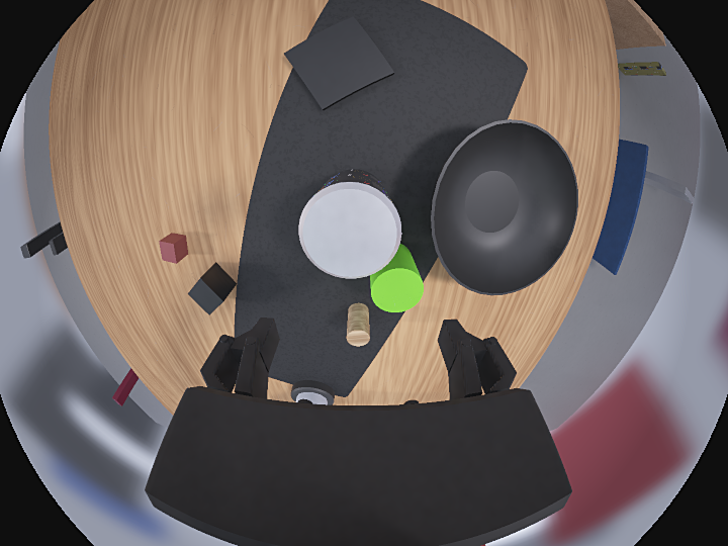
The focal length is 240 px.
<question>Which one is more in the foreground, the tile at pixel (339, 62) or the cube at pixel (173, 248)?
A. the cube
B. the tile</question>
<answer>B.</answer>
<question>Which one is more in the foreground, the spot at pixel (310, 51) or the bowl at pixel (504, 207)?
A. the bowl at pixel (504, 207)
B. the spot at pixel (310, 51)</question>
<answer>B.</answer>
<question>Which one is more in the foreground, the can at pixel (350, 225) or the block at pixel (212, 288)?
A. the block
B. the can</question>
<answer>B.</answer>
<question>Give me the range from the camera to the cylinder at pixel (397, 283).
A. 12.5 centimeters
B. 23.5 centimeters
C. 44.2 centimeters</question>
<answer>B.</answer>
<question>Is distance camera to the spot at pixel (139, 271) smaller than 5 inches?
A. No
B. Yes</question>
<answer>A.</answer>
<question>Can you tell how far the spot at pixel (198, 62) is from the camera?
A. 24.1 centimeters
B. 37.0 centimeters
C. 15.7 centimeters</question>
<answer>C.</answer>
